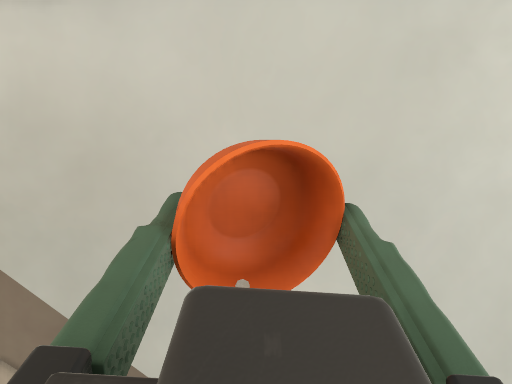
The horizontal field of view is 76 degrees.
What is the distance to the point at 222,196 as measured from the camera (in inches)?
6.08

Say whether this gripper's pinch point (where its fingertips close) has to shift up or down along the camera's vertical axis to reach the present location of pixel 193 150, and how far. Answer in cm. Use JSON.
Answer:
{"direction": "up", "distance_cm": 4.4}

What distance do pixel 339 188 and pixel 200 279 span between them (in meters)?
0.073

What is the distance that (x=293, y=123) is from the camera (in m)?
0.253

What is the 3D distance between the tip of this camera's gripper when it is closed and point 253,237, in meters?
0.015

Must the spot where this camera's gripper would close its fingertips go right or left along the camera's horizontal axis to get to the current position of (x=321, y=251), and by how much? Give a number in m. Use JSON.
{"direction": "right", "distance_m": 0.028}

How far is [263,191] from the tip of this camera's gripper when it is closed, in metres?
0.012

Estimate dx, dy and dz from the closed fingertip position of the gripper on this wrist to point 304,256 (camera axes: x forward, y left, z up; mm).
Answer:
(-4, -21, -22)

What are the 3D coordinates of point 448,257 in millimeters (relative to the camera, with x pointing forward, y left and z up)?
(297, -176, -60)

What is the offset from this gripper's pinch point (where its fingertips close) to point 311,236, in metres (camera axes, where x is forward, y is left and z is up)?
(-0.003, -0.024, -0.012)

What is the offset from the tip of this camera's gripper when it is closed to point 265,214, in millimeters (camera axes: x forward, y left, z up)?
(0, -1, -1)

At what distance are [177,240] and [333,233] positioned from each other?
0.075m

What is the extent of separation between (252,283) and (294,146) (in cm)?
7.3

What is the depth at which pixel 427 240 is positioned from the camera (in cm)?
29.0

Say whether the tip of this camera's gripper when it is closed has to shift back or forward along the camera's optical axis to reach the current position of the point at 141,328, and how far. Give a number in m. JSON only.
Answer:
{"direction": "back", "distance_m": 0.073}

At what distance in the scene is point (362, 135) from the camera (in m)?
0.256

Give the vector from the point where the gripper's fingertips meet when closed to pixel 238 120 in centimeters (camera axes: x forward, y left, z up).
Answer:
(8.5, 1.8, 6.6)

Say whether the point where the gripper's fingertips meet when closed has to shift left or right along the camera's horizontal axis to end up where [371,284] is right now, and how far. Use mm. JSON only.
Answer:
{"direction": "right", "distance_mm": 36}

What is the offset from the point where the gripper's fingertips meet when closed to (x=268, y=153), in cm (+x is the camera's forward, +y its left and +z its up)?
(-1.9, -0.2, 2.8)

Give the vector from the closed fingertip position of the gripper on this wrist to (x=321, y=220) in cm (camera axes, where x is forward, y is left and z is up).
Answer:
(-0.7, -2.9, -0.4)
